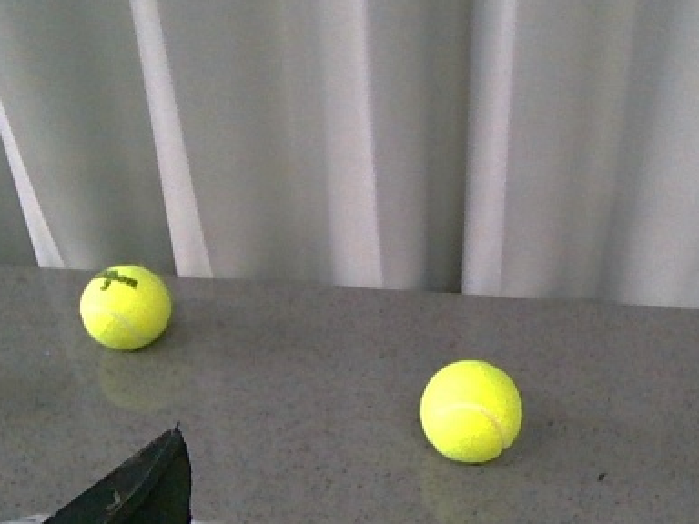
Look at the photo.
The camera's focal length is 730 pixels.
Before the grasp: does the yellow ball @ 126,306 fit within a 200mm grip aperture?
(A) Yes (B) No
A
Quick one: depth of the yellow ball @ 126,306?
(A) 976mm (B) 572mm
B
